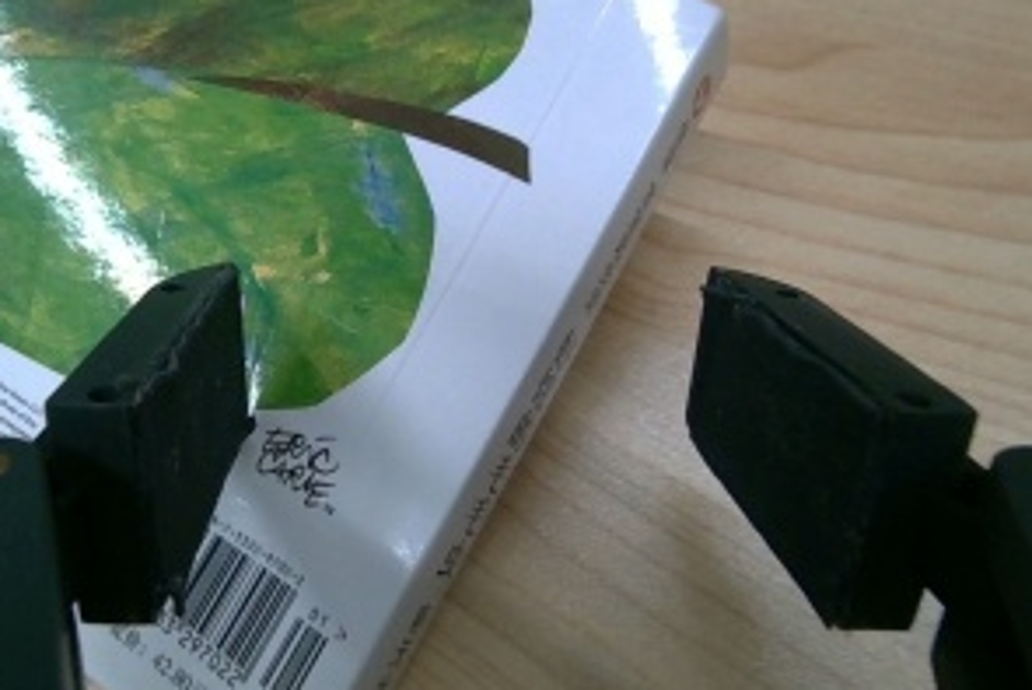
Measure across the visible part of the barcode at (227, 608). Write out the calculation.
True size ≈ 1.1 cm
Endpoints: (210, 639), (256, 561)
Apparent size = √((256 - 210)² + (639 - 561)²) = 91 px
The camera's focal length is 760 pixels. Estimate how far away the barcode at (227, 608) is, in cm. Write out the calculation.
Depth = focal length × true size / apparent size = 760 × 1.1 / 91 = 9.2 cm
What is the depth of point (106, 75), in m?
0.115
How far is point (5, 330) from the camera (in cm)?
10.4
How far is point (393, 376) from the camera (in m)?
0.096
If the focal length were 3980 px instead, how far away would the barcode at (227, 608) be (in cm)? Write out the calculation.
Depth = focal length × true size / apparent size = 3980 × 1.1 / 91 = 48.1 cm
